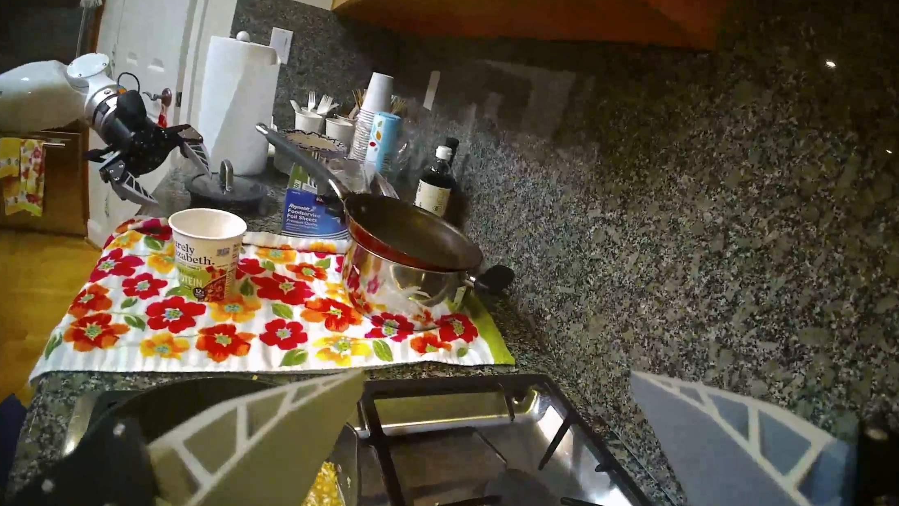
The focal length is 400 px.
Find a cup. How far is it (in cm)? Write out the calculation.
Pixel: (208, 279)
Opposite edges: (174, 248), (237, 260)
Span in the image = √((237 - 174)² + (260 - 248)²) = 64 px
Physical span ≈ 7.3 cm
Depth = focal length × physical span / span in the image = 400 × 7.3 / 64 = 45.6 cm
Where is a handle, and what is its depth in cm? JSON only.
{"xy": [306, 161], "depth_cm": 56.4}
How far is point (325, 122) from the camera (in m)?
1.273
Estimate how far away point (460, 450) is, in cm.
36.7
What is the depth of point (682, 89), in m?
0.442
